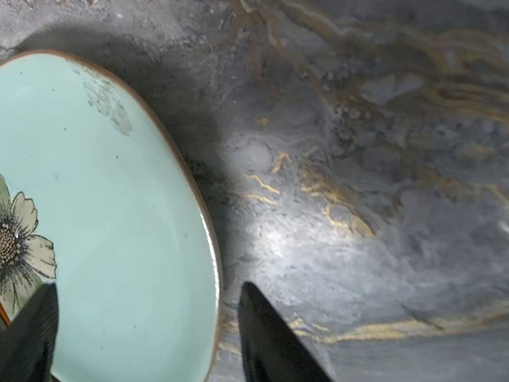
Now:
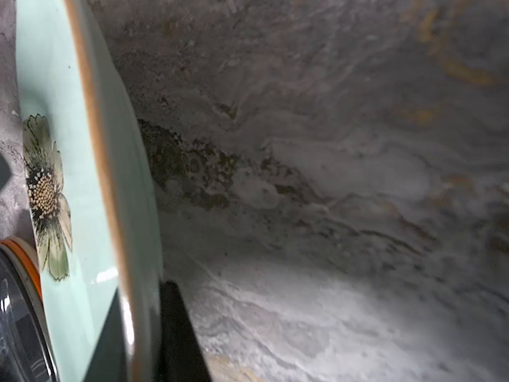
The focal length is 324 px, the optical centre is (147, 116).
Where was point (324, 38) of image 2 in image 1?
[209, 78]
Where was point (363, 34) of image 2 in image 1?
[229, 75]
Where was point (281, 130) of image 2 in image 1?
[191, 137]
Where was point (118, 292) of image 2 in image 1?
moved
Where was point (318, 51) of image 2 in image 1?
[207, 86]
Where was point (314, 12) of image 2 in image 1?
[202, 62]
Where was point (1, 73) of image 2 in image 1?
out of view
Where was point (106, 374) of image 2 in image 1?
on the gripper
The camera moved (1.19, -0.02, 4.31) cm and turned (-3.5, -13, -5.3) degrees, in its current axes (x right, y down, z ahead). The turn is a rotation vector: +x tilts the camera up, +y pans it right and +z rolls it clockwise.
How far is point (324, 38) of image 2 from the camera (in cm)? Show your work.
In image 1: (209, 78)
Lens distortion: small
Without the rotation = (209, 78) rotated by (3.5, 13, 5.3) degrees = (296, 64)
Disparity in x = 296 - 324 = -28 px
Pixels from centre = 296 - 147 = 149 px
Depth = (focal length * move right - pixels from centre * move ahead) / disparity = (324 * 1.19 - 149 * 4.31) / (-28) = (385.56 - 642.19) / (-28) = -256.63 / (-28) = 9.2 cm
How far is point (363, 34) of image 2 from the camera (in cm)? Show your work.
In image 1: (229, 75)
Lens distortion: small
Without the rotation = (229, 75) rotated by (3.5, 13, 5.3) degrees = (320, 62)
Disparity in x = 320 - 363 = -43 px
Pixels from centre = 320 - 147 = 173 px
Depth = (focal length * move right - pixels from centre * move ahead) / disparity = (324 * 1.19 - 173 * 4.31) / (-43) = (385.56 - 745.63) / (-43) = -360.07 / (-43) = 8.4 cm
